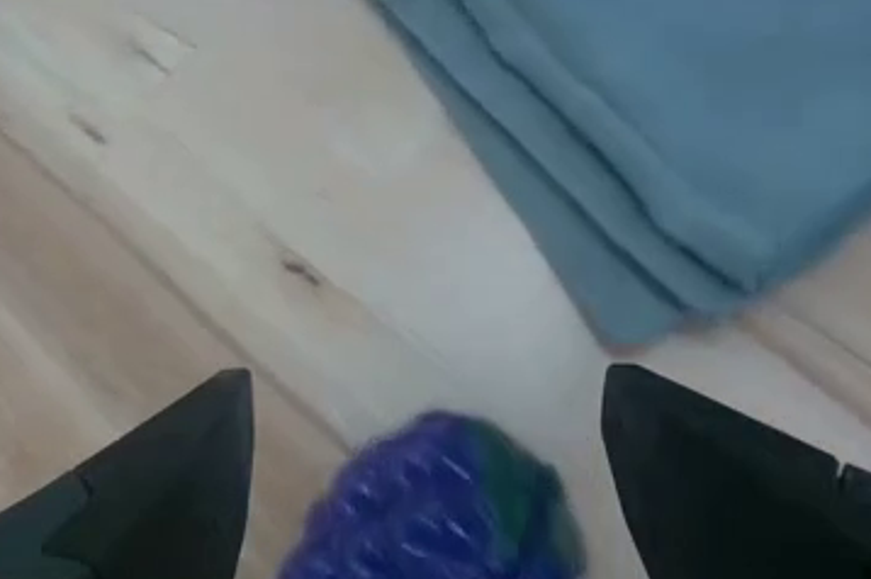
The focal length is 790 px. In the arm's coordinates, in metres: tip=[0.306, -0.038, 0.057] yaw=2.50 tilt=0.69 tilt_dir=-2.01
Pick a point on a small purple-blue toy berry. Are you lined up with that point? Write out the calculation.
Small purple-blue toy berry: at (431, 558)
Going straight down, the gripper lands at: (447, 422)
Gap right in the picture ~ -0.003 m
Gap up in the picture ~ -0.022 m
Picture right, in the arm's axes = (cos(yaw), sin(yaw)) = (cos(2.50), sin(2.50)) = (-0.801, 0.598)
Picture up, in the arm's axes = (-sin(yaw), cos(yaw)) = (-0.598, -0.801)
Move = gap right * picture right + gap up * picture up = -0.003 * (-0.801, 0.598) + (-0.022) * (-0.598, -0.801) = (0.016, 0.016) m
Target = tip + move = (0.306, -0.038) + (0.016, 0.016) = (0.322, -0.022) m
Length of the move = sqrt(0.016**2 + 0.016**2) = 0.023 m
Lined up (within 0.02 m)? 0.023 >= 0.02, so no
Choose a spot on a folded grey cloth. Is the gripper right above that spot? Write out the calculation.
Folded grey cloth: at (718, 40)
Going straight down, the gripper lands at: (447, 422)
Gap right in the picture ~ 0.064 m
Gap up in the picture ~ 0.089 m
Picture right, in the arm's axes = (cos(yaw), sin(yaw)) = (cos(2.50), sin(2.50)) = (-0.801, 0.598)
Picture up, in the arm's axes = (-sin(yaw), cos(yaw)) = (-0.598, -0.801)
Move = gap right * picture right + gap up * picture up = 0.064 * (-0.801, 0.598) + 0.089 * (-0.598, -0.801) = (-0.104, -0.033) m
Target = tip + move = (0.306, -0.038) + (-0.104, -0.033) = (0.202, -0.071) m
Length of the move = sqrt((-0.104)**2 + (-0.033)**2) = 0.109 m
Lined up (within 0.02 m)? 0.109 >= 0.02, so no
